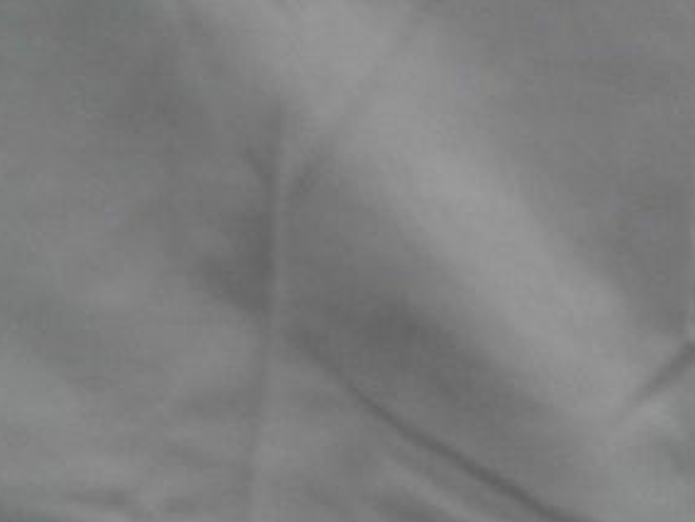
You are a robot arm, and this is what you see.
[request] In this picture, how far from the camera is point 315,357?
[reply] Roughly 8.0in from the viewpoint.
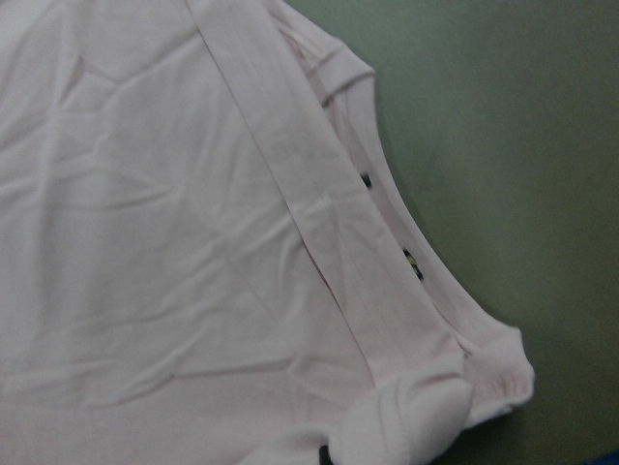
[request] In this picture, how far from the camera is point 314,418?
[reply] Roughly 9.5in from the viewpoint.
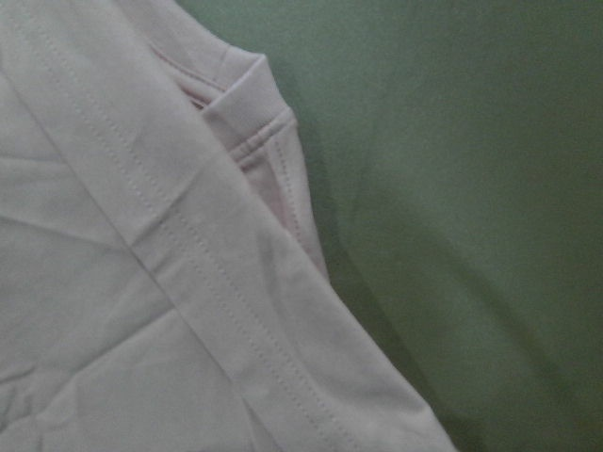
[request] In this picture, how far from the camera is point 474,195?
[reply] Roughly 5.8in from the viewpoint.
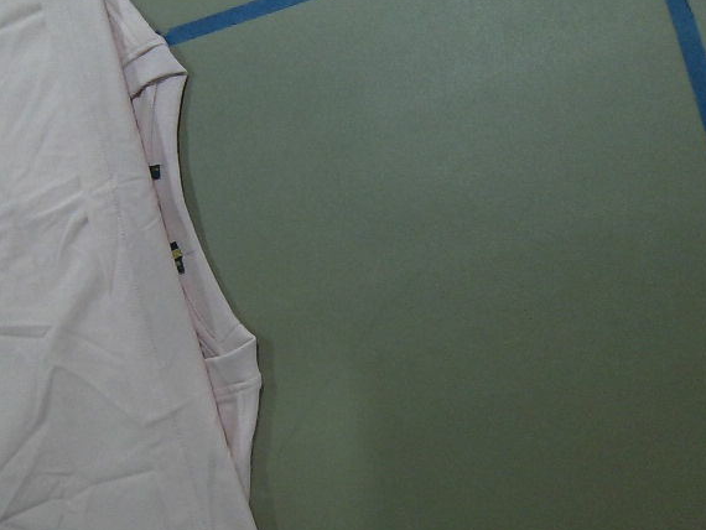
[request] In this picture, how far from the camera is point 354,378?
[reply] Roughly 11.3in from the viewpoint.
